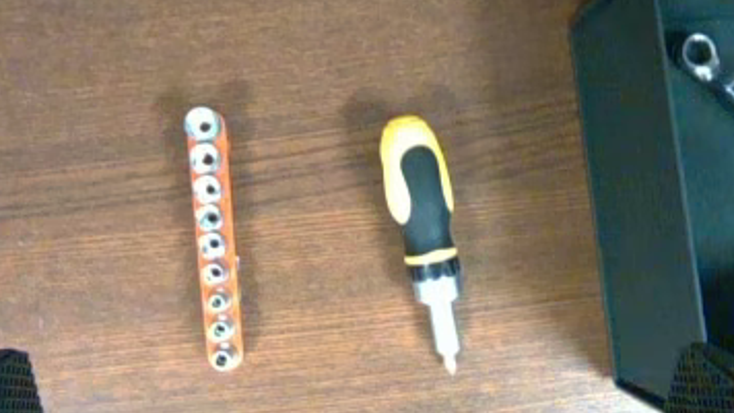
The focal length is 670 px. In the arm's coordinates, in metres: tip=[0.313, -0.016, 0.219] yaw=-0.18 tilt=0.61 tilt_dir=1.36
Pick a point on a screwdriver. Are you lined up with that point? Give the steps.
Screwdriver: at (419, 186)
Where the gripper would land if it went straight down: (345, 290)
Offset right in the image ≈ 0.033 m
Offset up in the image ≈ 0.048 m
Image right, in the arm's axes = (cos(yaw), sin(yaw)) = (cos(-0.18), sin(-0.18)) = (0.984, -0.179)
Image up, in the arm's axes = (-sin(yaw), cos(yaw)) = (0.179, 0.984)
Move = offset right × image right + offset up × image up = 0.033 × (0.984, -0.179) + 0.048 × (0.179, 0.984) = (0.041, 0.041) m
Goal = tip + move = (0.313, -0.016) + (0.041, 0.041) = (0.354, 0.025) m
Length of the move = √(0.041² + 0.041²) = 0.058 m
Lined up (within 0.02 m)? 0.058 ≥ 0.02, so no
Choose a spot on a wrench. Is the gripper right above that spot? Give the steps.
Wrench: at (697, 52)
Where the gripper would land if it went straight down: (345, 290)
Offset right in the image ≈ 0.179 m
Offset up in the image ≈ 0.120 m
Image right, in the arm's axes = (cos(yaw), sin(yaw)) = (cos(-0.18), sin(-0.18)) = (0.984, -0.179)
Image up, in the arm's axes = (-sin(yaw), cos(yaw)) = (0.179, 0.984)
Move = offset right × image right + offset up × image up = 0.179 × (0.984, -0.179) + 0.120 × (0.179, 0.984) = (0.198, 0.086) m
Goal = tip + move = (0.313, -0.016) + (0.198, 0.086) = (0.511, 0.070) m
Length of the move = √(0.198² + 0.086²) = 0.216 m
Lined up (within 0.02 m)? 0.216 ≥ 0.02, so no
